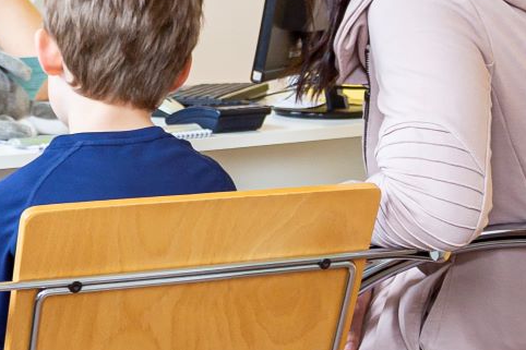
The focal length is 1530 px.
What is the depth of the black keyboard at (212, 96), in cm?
243.6
